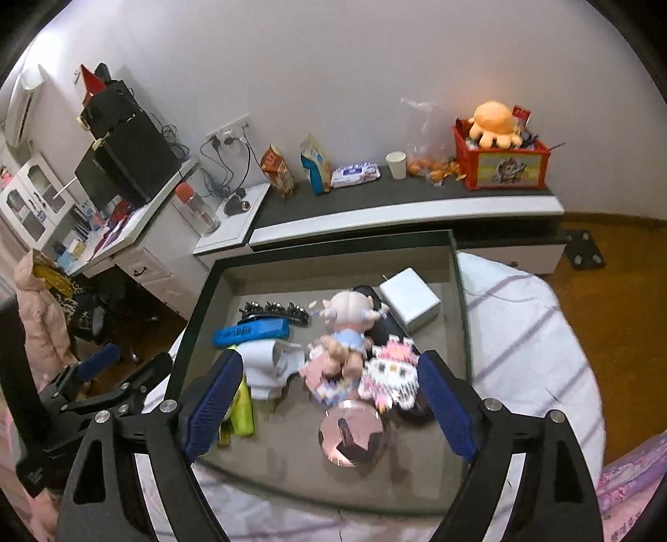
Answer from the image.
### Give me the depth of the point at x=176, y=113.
822 mm.

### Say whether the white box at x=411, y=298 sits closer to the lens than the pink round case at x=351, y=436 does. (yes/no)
No.

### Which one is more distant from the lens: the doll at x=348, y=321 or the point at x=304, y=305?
The point at x=304, y=305.

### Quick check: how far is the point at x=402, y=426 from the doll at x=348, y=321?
101 mm.

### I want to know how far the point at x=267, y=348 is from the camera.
210 mm.

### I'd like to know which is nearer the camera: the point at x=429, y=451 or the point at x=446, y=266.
The point at x=429, y=451.

